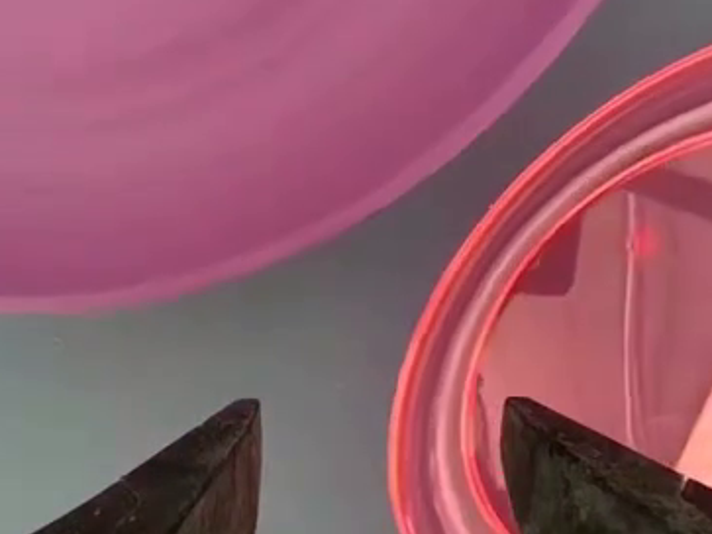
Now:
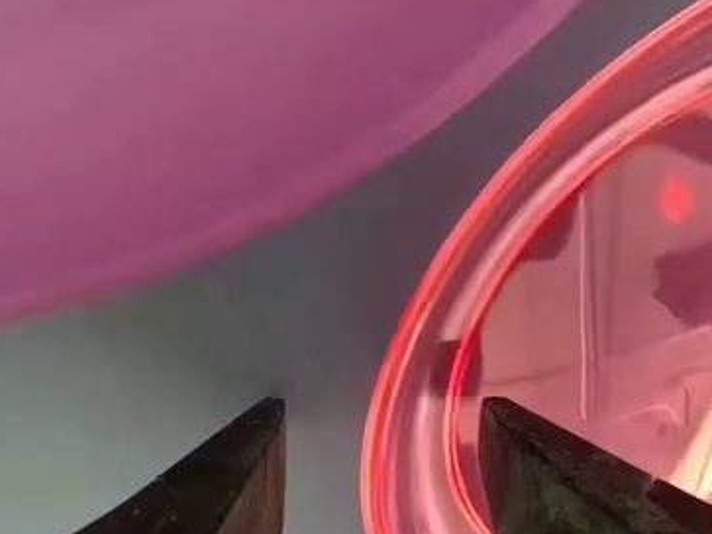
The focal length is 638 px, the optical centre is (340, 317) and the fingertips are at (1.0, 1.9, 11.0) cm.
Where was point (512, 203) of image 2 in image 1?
[511, 228]
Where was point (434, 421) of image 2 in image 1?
[456, 427]
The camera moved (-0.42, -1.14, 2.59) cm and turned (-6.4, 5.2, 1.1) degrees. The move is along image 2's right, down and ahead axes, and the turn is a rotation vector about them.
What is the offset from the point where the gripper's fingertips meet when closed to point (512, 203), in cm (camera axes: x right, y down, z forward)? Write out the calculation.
Match in image 1: (511, 228)
Lens distortion: small
With the camera's turn undone = (511, 228) rotated by (6.4, -5.2, -1.1) degrees = (451, 154)
Disparity in x = 451 − 512 = -61 px
Pixels from centre = 451 − 340 = 111 px
Depth = (focal length × move right − pixels from centre × move ahead) ÷ disparity = (638 × (-0.42) − 111 × 2.59) ÷ (-61) = (-267.96 − 287.49) ÷ (-61) = -555.45 ÷ (-61) = 9.1 cm
Right of the camera = (x − centre x) × depth ÷ focal length = (512 − 340) × 9.1 ÷ 638 = 2.5 cm
Down from the camera = (y − centre y) × depth ÷ focal length = (203 − 317) × 9.1 ÷ 638 = -1.6 cm
From the fingertips = (right, down, depth) − fingertips = (2.5, -1.6, 9.1) − (1.0, 1.9, 11.0) = (1.5, -3.5, -1.9) cm
If I closed now, would that point be between the fingertips? no
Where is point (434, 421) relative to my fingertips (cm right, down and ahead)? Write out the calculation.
Match in image 1: (456, 427)
Lens distortion: small
With the camera's turn undone = (456, 427) rotated by (6.4, -5.2, -1.1) degrees = (397, 352)
Disparity in y = 352 − 421 = -69 px
Pixels from centre = 352 − 317 = 35 px
Depth = (focal length × move down − pixels from centre × move ahead) ÷ disparity = (638 × (-1.14) − 35 × 2.59) ÷ (-69) = (-727.32 − 90.65) ÷ (-69) = -817.97 ÷ (-69) = 11.9 cm
Right of the camera = (x − centre x) × depth ÷ focal length = (434 − 340) × 11.9 ÷ 638 = 1.8 cm
Down from the camera = (y − centre y) × depth ÷ focal length = (421 − 317) × 11.9 ÷ 638 = 1.9 cm
From the fingertips = (right, down, depth) − fingertips = (1.8, 1.9, 11.9) − (1.0, 1.9, 11.0) = (0.8, 0.0, 0.9) cm
If I closed now, would that point be between the fingertips? maybe
